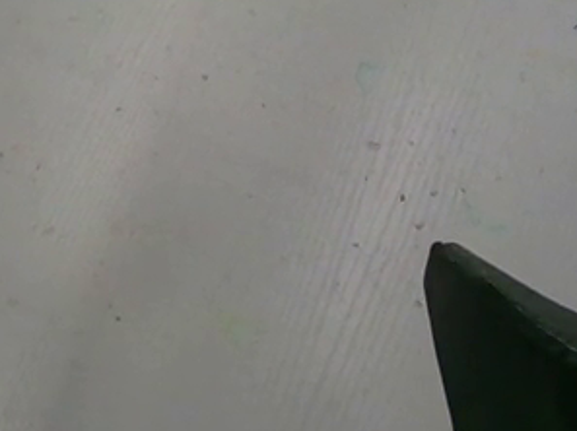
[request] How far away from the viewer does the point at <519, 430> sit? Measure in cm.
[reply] 10.7 cm
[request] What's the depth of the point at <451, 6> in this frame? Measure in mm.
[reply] 390 mm
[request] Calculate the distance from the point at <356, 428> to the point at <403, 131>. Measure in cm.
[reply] 14.1 cm
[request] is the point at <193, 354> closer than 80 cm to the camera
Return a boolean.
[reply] true
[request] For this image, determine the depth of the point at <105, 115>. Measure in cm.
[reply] 34.4 cm
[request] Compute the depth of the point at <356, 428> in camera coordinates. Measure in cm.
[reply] 35.1 cm
